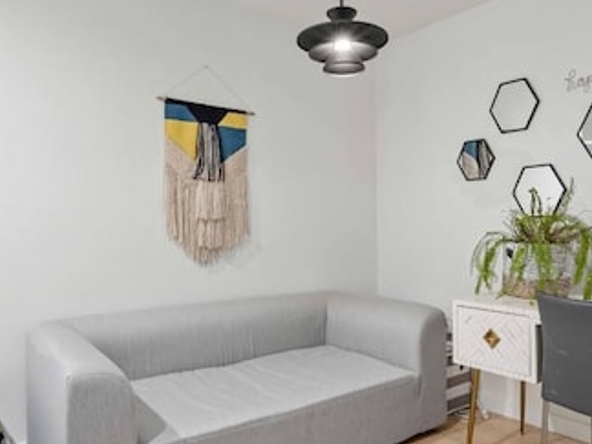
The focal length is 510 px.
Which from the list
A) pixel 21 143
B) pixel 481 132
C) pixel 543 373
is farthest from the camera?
pixel 481 132

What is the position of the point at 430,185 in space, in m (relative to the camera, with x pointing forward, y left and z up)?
(3.34, -0.90, 0.24)

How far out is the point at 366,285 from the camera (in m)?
3.69

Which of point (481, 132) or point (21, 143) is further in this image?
point (481, 132)

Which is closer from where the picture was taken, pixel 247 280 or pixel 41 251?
pixel 41 251

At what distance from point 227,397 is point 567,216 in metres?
1.91

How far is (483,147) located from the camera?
9.82ft

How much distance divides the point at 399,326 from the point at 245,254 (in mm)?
1049

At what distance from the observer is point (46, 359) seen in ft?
6.52

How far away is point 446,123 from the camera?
3240 millimetres

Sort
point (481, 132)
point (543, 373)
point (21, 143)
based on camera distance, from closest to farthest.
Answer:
point (543, 373) → point (21, 143) → point (481, 132)

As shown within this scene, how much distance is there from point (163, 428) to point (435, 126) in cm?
243

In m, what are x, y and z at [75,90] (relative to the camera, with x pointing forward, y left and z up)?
(2.67, 1.07, 0.64)

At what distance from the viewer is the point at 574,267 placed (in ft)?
7.80

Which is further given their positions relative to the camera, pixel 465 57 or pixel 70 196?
pixel 465 57

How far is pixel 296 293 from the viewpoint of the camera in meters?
3.28

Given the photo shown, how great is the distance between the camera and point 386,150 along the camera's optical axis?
369 cm

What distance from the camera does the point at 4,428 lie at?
2418 millimetres

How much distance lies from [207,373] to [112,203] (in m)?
1.00

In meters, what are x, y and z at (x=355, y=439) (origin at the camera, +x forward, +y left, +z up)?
(2.31, -0.28, -1.02)

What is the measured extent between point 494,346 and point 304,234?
1.51 metres

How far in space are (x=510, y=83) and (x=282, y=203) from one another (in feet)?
5.05

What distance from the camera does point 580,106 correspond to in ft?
8.28
